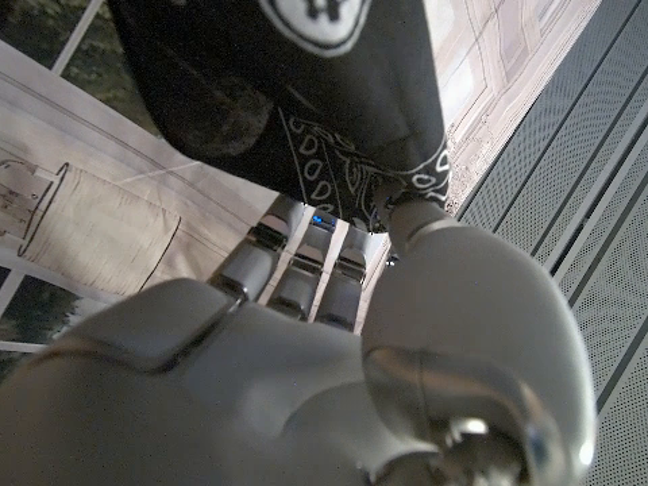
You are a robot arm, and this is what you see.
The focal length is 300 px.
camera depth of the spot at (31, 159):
0.321 metres
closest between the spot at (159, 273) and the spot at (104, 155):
the spot at (104, 155)
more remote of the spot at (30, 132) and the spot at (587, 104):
the spot at (587, 104)
